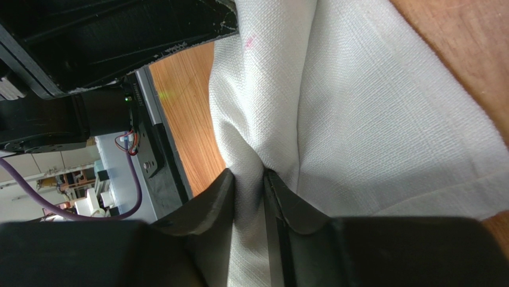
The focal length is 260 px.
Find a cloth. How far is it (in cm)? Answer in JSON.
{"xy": [343, 110], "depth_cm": 11.6}
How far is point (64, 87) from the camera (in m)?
0.103
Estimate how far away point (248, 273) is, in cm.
14.6
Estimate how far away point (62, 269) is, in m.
0.030
